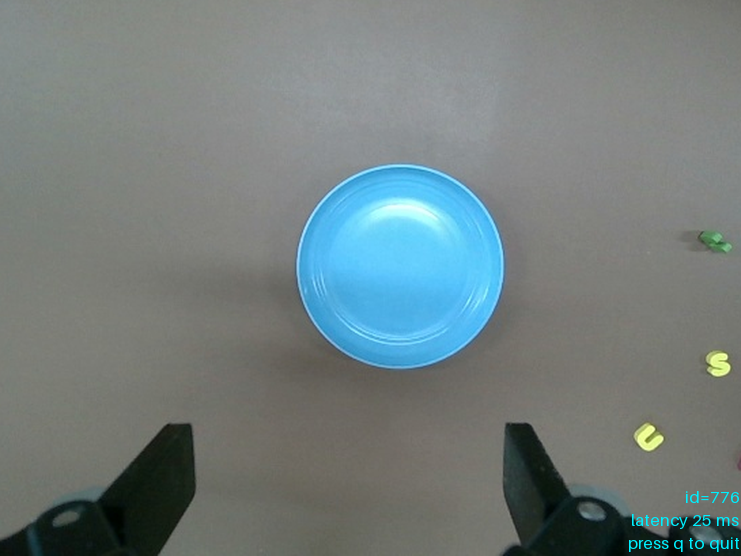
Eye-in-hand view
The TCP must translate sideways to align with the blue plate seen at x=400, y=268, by 0.03 metres right.
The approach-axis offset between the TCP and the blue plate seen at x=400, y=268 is 0.36 metres.
